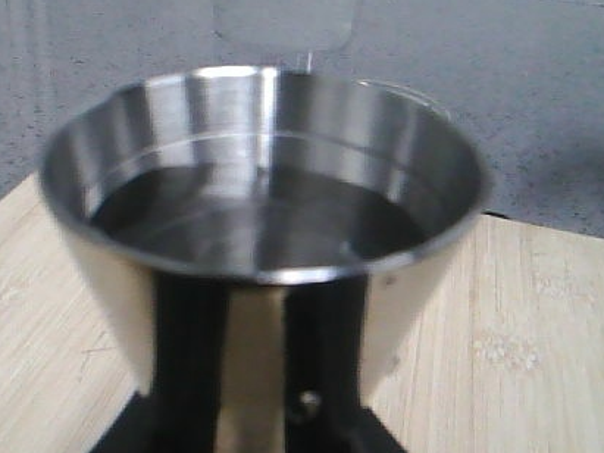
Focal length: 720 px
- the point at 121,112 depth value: 0.092 m
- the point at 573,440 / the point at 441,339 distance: 0.047 m
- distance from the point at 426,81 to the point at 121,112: 0.415 m
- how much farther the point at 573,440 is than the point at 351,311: 0.139 m
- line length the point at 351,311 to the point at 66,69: 0.405 m
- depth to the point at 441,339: 0.236 m
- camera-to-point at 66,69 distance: 0.432 m
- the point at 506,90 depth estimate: 0.486 m
